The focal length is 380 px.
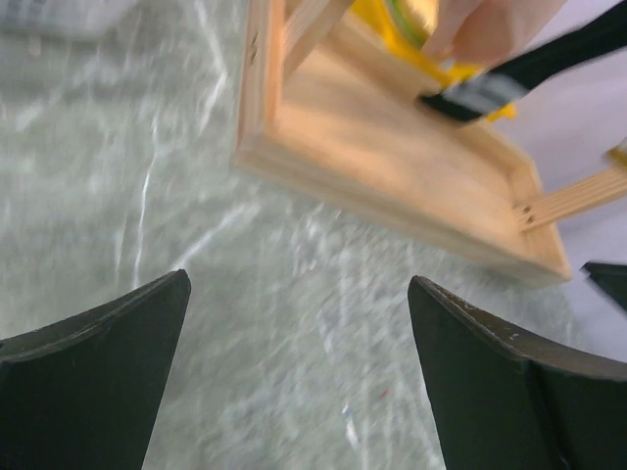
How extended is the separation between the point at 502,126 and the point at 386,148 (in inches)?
18.83

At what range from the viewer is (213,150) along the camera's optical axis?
319mm

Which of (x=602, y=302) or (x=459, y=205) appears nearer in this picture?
(x=459, y=205)

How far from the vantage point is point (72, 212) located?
9.24 inches

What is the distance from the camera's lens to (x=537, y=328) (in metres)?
0.58

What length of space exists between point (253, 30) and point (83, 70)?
0.17m

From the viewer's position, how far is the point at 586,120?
711 mm

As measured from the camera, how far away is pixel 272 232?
1.074 ft

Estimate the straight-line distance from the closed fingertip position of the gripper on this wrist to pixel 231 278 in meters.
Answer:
0.15

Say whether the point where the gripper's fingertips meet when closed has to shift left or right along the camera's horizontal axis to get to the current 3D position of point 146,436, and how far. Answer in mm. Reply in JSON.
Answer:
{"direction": "left", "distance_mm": 44}

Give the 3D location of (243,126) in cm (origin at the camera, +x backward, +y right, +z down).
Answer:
(-32.4, -5.8, -9.4)

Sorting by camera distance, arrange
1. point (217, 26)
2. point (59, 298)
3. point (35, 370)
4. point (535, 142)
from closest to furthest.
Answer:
point (35, 370) < point (59, 298) < point (217, 26) < point (535, 142)

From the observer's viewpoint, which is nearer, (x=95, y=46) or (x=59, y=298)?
(x=59, y=298)

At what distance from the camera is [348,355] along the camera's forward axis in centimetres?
33.1

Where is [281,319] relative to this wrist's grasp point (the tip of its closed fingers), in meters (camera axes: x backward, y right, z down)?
(-0.153, -0.018, 0.047)

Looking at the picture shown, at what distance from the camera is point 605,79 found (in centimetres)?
68.7

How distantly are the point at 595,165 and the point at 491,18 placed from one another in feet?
1.47

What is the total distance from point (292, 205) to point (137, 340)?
254 millimetres

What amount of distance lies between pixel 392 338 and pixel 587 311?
57.2 centimetres

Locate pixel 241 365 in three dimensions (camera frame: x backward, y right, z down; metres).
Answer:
(-0.268, -0.049, 0.090)

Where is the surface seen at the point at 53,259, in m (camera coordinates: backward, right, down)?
(-0.219, -0.149, 0.013)

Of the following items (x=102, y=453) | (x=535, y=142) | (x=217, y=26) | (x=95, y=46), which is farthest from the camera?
(x=535, y=142)

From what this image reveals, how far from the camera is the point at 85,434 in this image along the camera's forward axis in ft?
0.28

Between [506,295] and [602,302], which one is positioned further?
[602,302]

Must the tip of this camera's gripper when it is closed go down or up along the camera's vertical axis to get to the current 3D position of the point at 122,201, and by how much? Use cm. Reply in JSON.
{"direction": "up", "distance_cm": 4.2}

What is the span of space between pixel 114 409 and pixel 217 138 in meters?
0.27

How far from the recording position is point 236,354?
0.27 m
